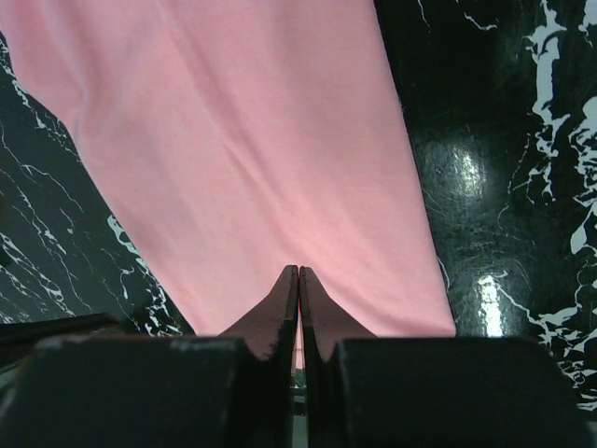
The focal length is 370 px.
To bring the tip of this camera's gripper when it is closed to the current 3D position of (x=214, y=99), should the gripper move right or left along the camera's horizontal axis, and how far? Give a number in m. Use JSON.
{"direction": "left", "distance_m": 0.045}

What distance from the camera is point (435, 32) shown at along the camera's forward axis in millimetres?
152

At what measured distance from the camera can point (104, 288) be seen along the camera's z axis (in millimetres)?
346

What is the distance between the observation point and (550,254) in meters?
0.190

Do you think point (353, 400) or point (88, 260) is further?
point (88, 260)

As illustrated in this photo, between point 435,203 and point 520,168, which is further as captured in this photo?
point 435,203

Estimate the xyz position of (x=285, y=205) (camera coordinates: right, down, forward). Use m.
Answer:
(-0.010, -0.014, 0.223)

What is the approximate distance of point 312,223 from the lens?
0.225 meters

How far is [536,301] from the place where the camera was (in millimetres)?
208

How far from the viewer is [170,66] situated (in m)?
0.192

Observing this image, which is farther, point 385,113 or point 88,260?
point 88,260

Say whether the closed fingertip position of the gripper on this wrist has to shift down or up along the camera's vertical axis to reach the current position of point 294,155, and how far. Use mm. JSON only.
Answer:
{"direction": "up", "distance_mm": 60}

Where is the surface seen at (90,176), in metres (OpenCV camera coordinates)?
(-0.156, -0.038, 0.266)

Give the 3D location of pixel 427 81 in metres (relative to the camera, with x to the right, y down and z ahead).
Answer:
(0.057, -0.066, 0.164)

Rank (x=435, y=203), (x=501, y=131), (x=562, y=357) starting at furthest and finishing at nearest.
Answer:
(x=562, y=357) > (x=435, y=203) > (x=501, y=131)

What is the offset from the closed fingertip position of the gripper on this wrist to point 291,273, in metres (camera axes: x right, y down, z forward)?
(-0.002, -0.003, -0.013)

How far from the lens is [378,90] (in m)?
0.171

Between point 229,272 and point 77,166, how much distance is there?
5.29 inches

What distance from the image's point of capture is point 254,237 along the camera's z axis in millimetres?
245

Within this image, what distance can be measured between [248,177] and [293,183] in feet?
0.093

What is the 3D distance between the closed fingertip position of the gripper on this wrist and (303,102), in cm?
8.9

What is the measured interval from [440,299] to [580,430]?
20.8 centimetres

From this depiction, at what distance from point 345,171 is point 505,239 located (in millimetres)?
92

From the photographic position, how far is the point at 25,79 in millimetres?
229

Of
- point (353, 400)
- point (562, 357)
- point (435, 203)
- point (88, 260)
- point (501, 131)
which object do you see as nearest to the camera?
point (353, 400)

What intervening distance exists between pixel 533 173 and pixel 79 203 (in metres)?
0.308

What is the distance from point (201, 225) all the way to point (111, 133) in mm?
81
